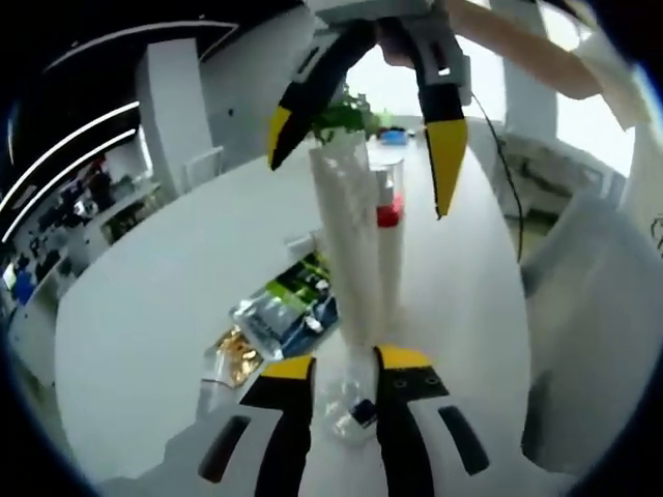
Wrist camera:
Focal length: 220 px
How far away from the viewer does the tube seen at <349, 242> sit?
11.6 centimeters
what is distance between the tube seen at <349, 242> and the surface at <361, 271>
2.5 centimeters
What distance is there between the surface at <431, 244> and the surface at <311, 244>?
18.8 centimeters
What depth would a depth sensor at the camera report for the surface at <311, 244>?
33.2 centimeters
